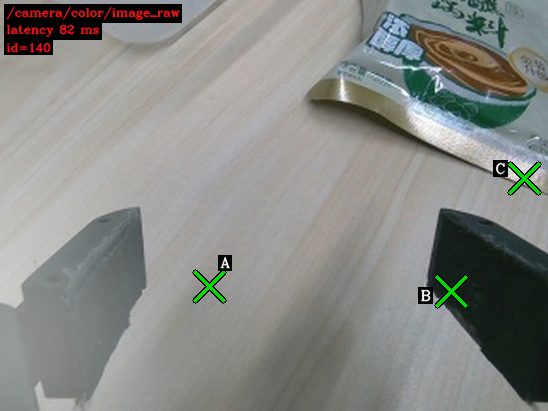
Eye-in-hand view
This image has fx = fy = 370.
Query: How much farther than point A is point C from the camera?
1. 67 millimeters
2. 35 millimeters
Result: 2. 35 millimeters
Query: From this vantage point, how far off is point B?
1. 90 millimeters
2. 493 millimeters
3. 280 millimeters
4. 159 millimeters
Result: 1. 90 millimeters
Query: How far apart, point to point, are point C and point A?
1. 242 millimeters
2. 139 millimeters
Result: 2. 139 millimeters
